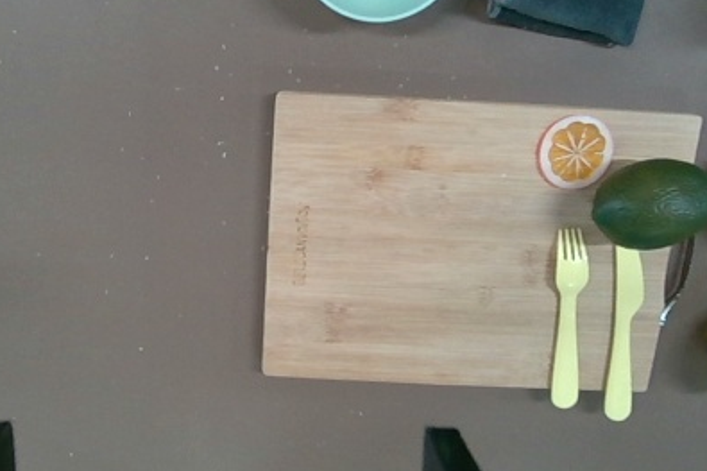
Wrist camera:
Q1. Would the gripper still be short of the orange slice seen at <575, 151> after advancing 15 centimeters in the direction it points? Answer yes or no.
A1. Yes.

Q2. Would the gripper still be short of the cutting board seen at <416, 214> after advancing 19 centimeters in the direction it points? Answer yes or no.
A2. Yes.

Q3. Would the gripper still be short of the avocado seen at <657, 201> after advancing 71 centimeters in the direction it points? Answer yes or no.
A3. No.

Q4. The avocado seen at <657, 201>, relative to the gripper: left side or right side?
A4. Right.

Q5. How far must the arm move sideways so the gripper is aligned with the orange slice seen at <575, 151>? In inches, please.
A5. 9.7 inches to the right.

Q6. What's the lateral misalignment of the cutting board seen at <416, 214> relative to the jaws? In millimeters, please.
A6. 129 millimeters to the right.

